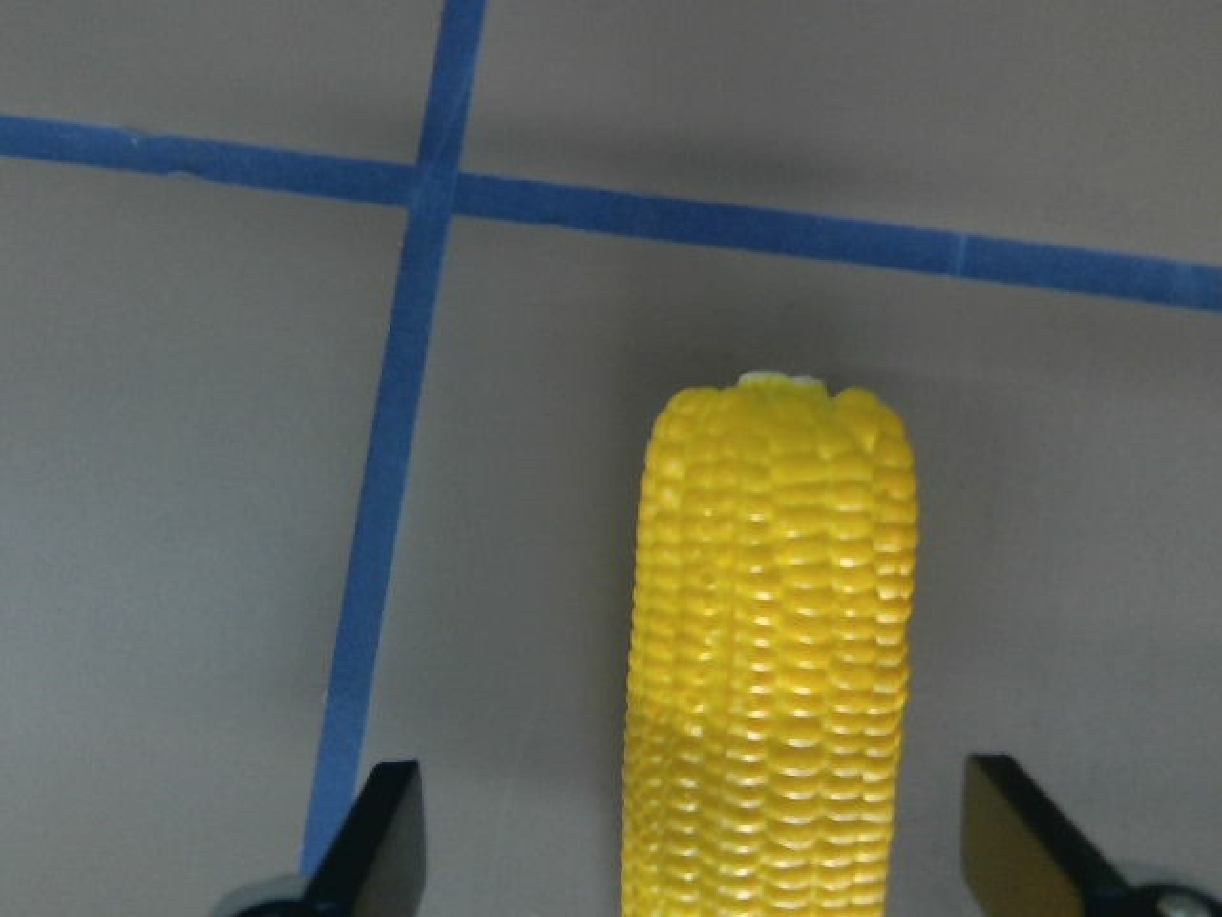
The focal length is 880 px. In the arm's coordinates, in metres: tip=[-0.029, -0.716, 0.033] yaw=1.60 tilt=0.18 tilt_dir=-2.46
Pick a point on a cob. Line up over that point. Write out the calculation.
Cob: pixel (774, 652)
Spot straight below the gripper: (684, 778)
Offset right in the picture: about 0.015 m
Offset up in the picture: about 0.027 m
Picture right, in the arm's axes = (cos(yaw), sin(yaw)) = (cos(1.60), sin(1.60)) = (-0.029, 1.000)
Picture up, in the arm's axes = (-sin(yaw), cos(yaw)) = (-1.000, -0.029)
Move = offset right * picture right + offset up * picture up = 0.015 * (-0.029, 1.000) + 0.027 * (-1.000, -0.029) = (-0.027, 0.014) m
New position = tip + move = (-0.029, -0.716) + (-0.027, 0.014) = (-0.056, -0.702) m
Length of the move = sqrt((-0.027)^2 + 0.014^2) = 0.030 m
Lined up before moving (within 0.02 m)? 0.030 >= 0.02, so no
